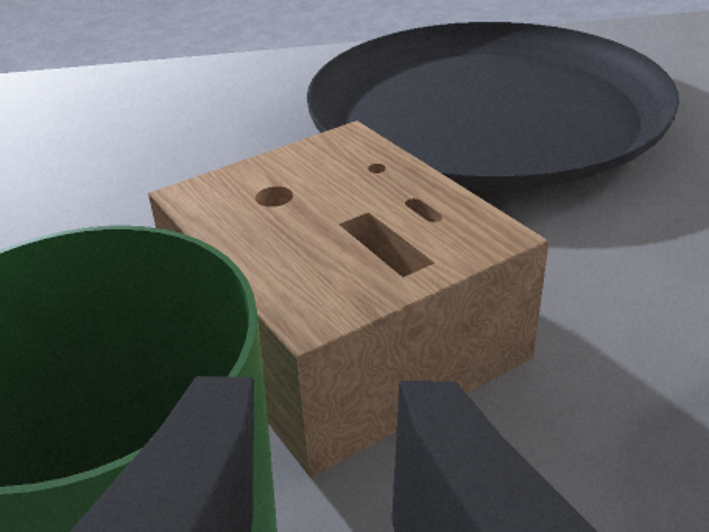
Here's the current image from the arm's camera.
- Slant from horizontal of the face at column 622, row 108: 0°
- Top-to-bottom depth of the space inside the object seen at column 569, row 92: 0.019 m
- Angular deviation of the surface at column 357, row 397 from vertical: 0°
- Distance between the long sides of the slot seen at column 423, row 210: 0.007 m
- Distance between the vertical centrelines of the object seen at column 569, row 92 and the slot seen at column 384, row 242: 0.239 m
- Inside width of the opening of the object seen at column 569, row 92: 0.229 m
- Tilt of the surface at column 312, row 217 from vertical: 90°
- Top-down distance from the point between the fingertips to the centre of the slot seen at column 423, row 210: 0.207 m
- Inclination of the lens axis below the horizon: 37°
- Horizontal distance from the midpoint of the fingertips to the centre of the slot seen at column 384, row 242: 0.182 m
